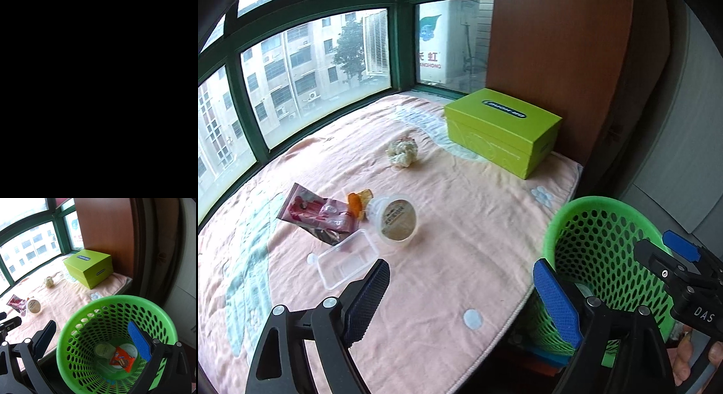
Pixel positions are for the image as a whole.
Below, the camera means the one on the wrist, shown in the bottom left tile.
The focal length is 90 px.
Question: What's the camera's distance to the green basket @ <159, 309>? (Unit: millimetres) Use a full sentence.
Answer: The z-distance from the camera to the green basket @ <159, 309> is 196 mm.

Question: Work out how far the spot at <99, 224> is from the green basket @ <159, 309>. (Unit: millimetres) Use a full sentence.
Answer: The Euclidean distance from the spot at <99, 224> to the green basket @ <159, 309> measures 379 mm.

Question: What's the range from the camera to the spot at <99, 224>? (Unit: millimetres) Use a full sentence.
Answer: From the viewpoint of this photo, the spot at <99, 224> is 305 mm away.

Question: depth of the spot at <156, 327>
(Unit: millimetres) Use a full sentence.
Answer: In this image, the depth of the spot at <156, 327> is roughly 207 mm.

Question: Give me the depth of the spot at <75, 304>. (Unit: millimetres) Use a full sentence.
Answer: The range from the camera to the spot at <75, 304> is 316 mm.

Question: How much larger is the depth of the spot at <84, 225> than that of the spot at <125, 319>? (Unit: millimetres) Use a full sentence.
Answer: Relative to the spot at <125, 319>, the spot at <84, 225> is further back by 60 mm.

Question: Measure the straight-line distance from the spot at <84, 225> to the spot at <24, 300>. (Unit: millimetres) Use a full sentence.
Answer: The 3D distance between the spot at <84, 225> and the spot at <24, 300> comes to 479 mm.

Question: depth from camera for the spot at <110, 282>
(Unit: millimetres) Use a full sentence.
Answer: In camera coordinates, the spot at <110, 282> has a depth of 371 mm.

